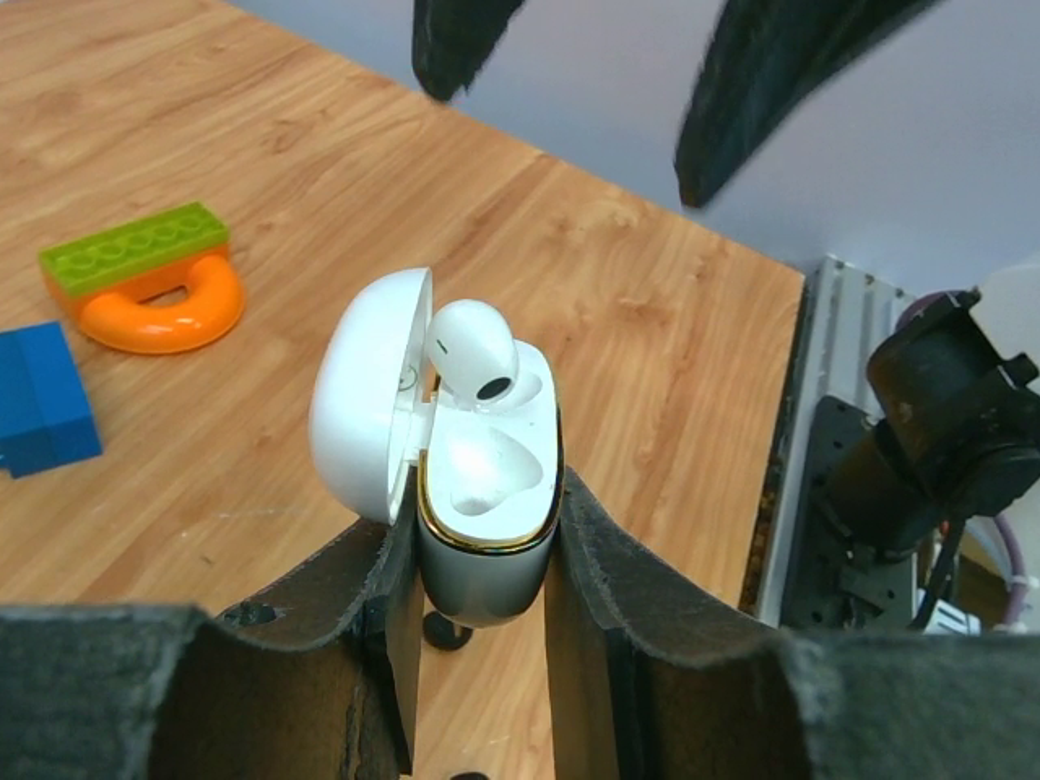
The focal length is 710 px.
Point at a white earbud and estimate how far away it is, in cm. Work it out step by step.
Location: (472, 350)
Endpoints: (452, 302), (494, 401)
Span in the image = sqrt((494 - 452)^2 + (401 - 302)^2) = 108 px
Real span ≈ 1.8 cm
Depth = focal length * real span / span in the image = 710 * 1.8 / 108 = 11.8 cm
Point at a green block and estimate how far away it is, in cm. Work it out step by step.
Location: (112, 255)
Endpoints: (53, 276), (220, 222)
Span in the image = sqrt((220 - 53)^2 + (276 - 222)^2) = 176 px
Real span ≈ 9.5 cm
Depth = focal length * real span / span in the image = 710 * 9.5 / 176 = 38.3 cm
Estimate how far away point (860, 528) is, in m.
0.41
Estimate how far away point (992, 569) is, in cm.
43.8
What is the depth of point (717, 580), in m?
0.38
